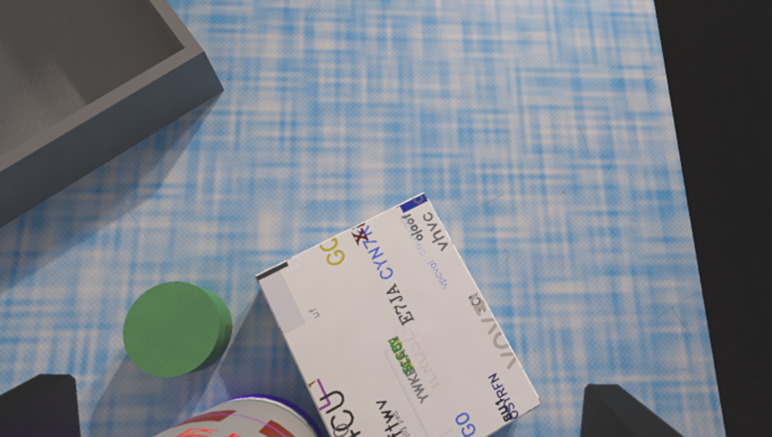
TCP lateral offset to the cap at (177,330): 0.08 m left
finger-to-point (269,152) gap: 0.18 m
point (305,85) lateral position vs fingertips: 0.03 m left
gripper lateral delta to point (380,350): 0.01 m right
